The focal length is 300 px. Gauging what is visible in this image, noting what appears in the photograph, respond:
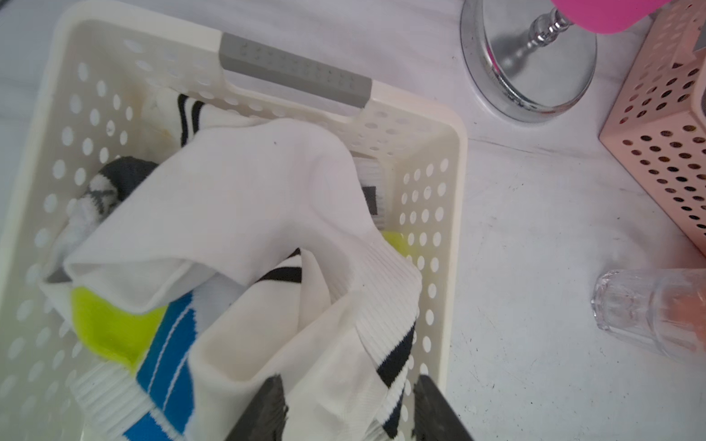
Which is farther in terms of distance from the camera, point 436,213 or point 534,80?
point 534,80

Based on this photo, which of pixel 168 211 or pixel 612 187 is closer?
pixel 168 211

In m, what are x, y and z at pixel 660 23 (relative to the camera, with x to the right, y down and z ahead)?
(0.346, -0.210, 0.360)

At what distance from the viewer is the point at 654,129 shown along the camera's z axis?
0.290 metres

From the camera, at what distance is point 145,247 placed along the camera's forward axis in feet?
0.405

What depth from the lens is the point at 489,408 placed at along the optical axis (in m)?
0.281

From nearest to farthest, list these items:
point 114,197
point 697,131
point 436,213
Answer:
point 114,197, point 436,213, point 697,131

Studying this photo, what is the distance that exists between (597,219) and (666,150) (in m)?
0.079

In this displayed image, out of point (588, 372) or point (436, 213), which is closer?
point (436, 213)

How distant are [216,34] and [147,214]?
0.086 meters

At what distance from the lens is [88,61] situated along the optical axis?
0.435 feet

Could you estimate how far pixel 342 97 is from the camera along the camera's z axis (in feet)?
0.540

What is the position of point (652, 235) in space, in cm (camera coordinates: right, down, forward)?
(33.5, 1.5, 35.9)

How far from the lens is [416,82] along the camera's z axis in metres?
0.267

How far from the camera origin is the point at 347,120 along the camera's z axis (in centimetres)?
18.5

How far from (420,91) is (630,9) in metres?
0.142

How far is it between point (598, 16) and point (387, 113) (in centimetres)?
10.4

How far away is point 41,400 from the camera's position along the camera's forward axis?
0.140m

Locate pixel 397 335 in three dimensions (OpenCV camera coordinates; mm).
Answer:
(23, 56, 160)

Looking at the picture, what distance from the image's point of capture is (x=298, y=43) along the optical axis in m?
0.234

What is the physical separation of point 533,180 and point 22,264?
367 millimetres

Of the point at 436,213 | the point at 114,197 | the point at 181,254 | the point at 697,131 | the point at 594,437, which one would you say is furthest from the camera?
the point at 594,437

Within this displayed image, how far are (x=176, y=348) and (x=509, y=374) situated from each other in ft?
0.928
